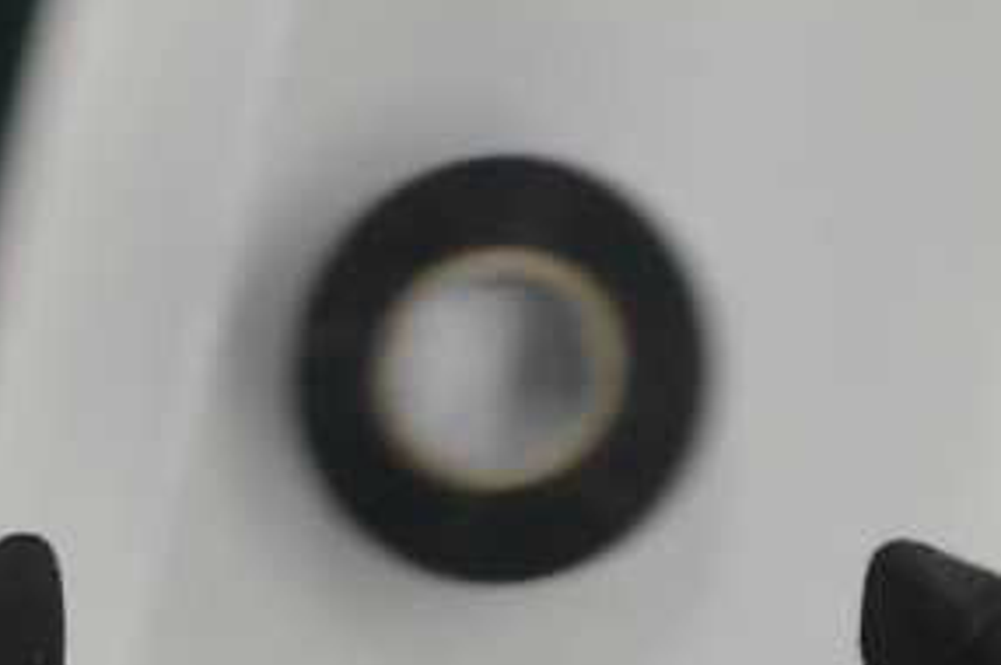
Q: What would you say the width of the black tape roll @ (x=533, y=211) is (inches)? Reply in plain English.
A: Approximately 2.5 inches.
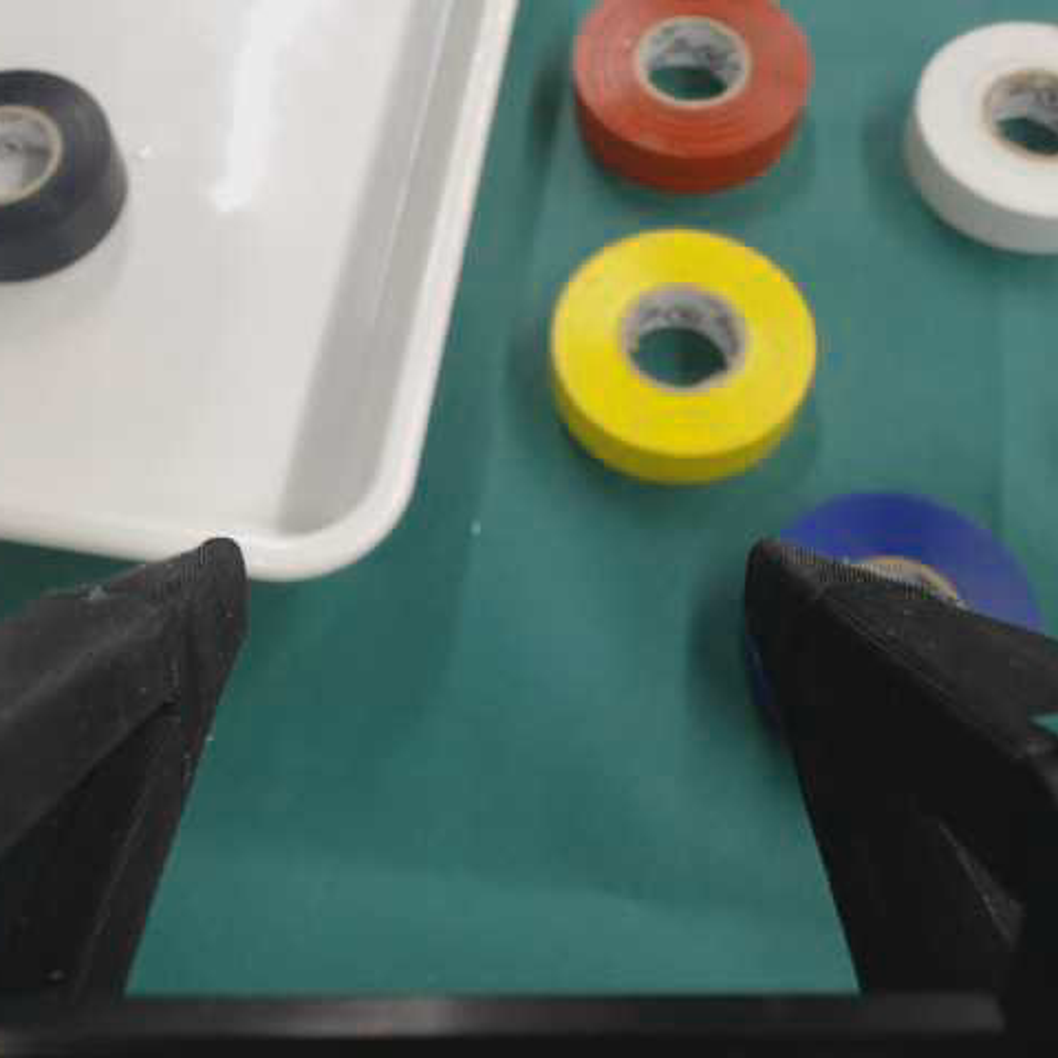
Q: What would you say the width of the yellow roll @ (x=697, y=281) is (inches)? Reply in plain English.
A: Approximately 2.9 inches.
